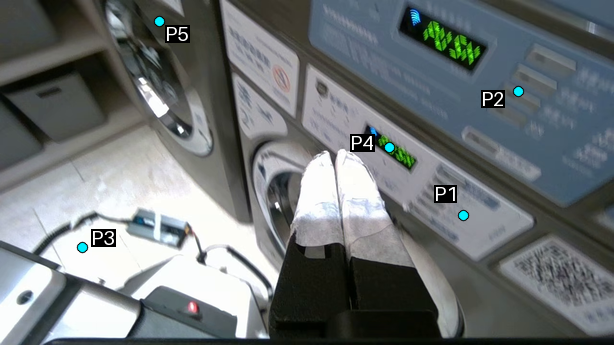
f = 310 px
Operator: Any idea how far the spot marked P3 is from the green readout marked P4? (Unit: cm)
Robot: ~131.7 centimeters
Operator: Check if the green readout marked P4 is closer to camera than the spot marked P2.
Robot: No
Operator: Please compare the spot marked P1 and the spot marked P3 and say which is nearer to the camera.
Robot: the spot marked P1
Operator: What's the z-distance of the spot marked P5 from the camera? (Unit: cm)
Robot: About 64.8 centimeters from the camera.
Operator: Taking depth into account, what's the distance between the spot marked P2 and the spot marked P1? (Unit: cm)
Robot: They're about 15.1 centimeters apart.
